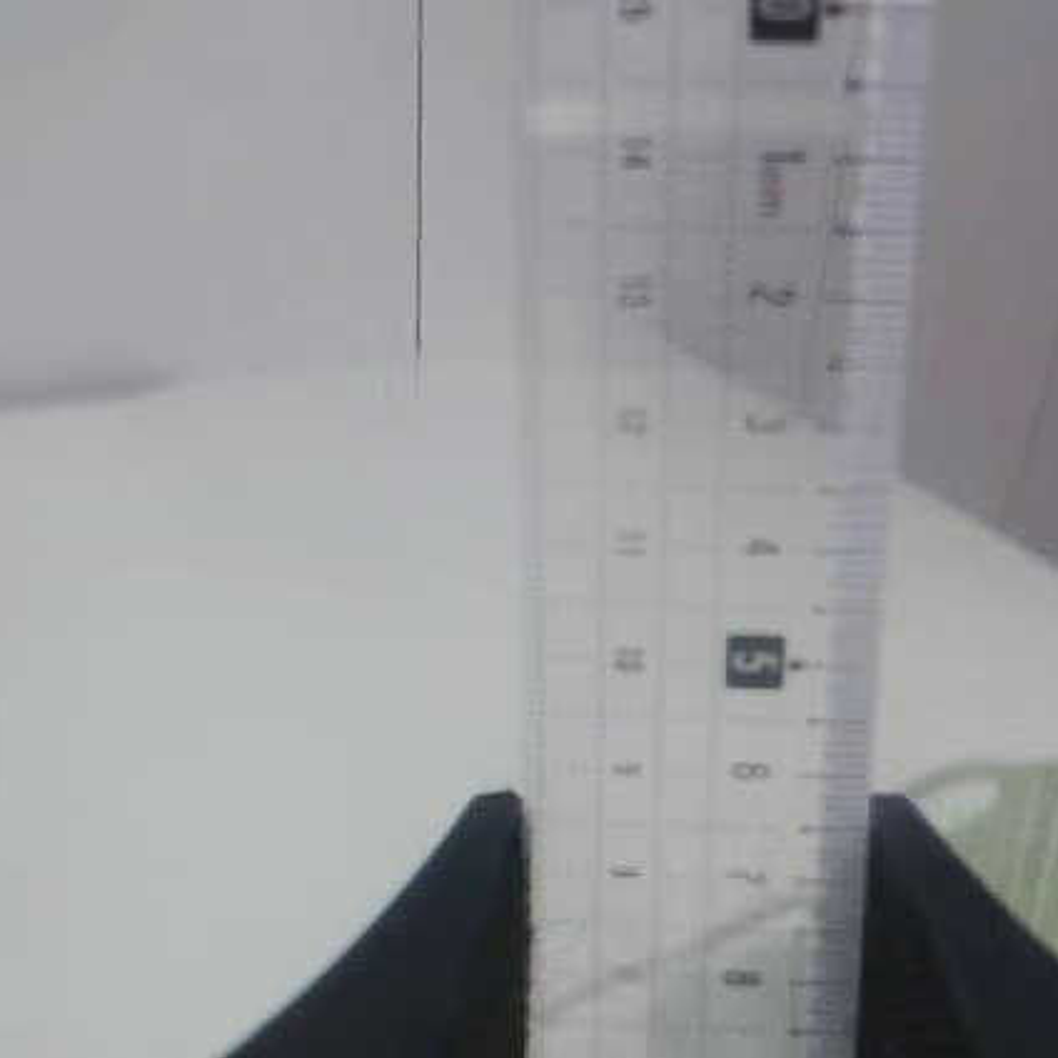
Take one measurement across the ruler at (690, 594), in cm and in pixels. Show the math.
Real span ≈ 3.0 cm
Opposite edges: (528, 588), (879, 603)
Span in the image = √((879 - 528)² + (603 - 588)²) = 351 px
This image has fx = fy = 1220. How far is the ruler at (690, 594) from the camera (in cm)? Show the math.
Distance = focal length · real span / span in the image = 1220 · 3.0 / 351 = 10.4 cm
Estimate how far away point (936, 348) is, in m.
1.21
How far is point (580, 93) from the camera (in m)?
0.10
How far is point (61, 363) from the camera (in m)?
0.80
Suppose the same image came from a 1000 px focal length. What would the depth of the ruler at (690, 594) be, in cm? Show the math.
Distance = focal length · real span / span in the image = 1000 · 3.0 / 351 = 8.5 cm
